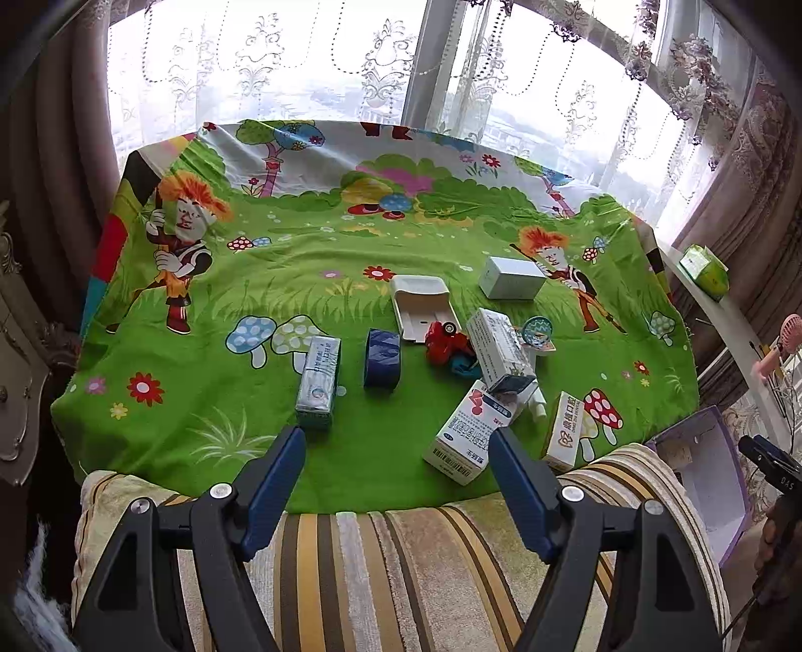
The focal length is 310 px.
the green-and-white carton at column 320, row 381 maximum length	78 mm.
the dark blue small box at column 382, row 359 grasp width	31 mm.
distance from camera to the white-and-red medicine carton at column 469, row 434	206 mm.
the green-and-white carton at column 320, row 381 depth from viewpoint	222 mm.
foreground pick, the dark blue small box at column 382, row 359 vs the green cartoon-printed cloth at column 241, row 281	The dark blue small box.
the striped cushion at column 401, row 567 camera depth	124 mm.
